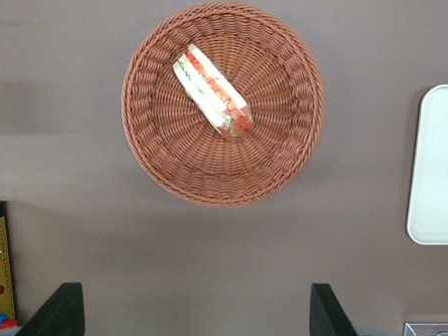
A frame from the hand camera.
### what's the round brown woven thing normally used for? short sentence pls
It's normally used for holding or serving food and other small items.

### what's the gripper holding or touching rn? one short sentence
The gripper isn't holding or touching anything.

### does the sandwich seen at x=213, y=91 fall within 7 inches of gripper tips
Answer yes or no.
no

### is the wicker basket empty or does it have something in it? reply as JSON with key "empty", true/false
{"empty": false}

